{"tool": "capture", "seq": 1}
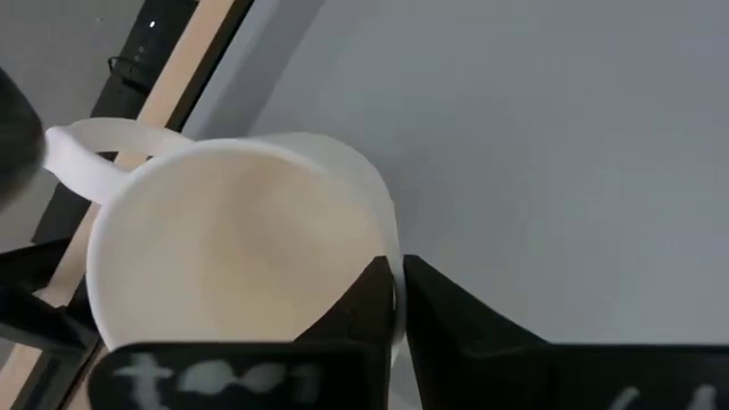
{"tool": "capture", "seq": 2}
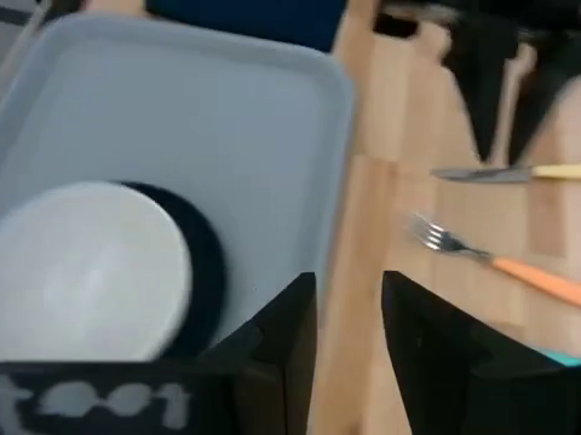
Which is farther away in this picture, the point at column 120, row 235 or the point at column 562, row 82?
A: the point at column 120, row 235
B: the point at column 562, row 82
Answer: A
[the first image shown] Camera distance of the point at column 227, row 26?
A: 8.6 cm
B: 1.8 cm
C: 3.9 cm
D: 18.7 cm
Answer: D
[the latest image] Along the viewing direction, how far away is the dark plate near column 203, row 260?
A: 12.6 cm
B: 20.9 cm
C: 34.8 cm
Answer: C
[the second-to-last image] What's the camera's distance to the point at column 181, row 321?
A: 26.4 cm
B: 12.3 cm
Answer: B
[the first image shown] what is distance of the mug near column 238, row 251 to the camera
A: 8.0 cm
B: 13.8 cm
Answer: B
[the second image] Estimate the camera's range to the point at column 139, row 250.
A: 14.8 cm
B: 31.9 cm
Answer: B
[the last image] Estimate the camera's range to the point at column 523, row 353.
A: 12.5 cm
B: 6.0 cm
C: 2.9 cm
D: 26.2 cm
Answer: B
